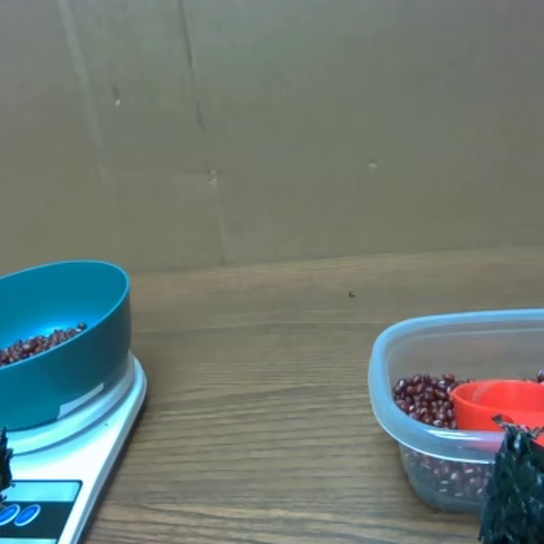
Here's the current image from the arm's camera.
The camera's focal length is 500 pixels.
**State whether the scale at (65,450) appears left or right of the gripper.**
left

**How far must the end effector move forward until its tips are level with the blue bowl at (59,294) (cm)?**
33.1 cm

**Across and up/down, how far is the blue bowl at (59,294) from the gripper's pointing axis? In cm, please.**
left by 17.6 cm, down by 13.2 cm

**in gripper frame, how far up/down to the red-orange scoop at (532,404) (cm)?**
down by 11.3 cm

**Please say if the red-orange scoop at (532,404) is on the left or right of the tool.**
right

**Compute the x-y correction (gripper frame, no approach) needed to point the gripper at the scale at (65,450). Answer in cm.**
left by 13.1 cm, down by 18.2 cm

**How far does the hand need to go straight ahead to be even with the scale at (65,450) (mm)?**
192 mm

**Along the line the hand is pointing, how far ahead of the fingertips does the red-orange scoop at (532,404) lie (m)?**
0.157 m

